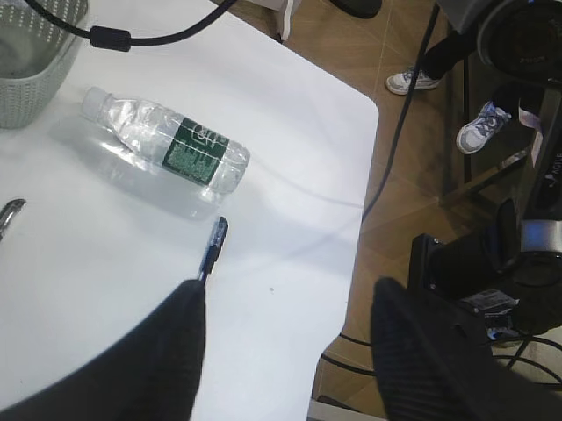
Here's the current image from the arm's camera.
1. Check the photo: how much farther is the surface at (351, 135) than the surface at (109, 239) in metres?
0.243 m
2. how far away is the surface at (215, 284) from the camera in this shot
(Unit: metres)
0.455 m
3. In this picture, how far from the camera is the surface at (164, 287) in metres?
0.430 m
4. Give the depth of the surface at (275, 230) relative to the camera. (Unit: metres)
0.522 m
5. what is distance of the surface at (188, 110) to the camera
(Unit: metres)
0.543 m
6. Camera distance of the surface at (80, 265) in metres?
0.403 m
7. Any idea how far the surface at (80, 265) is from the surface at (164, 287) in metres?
0.080 m
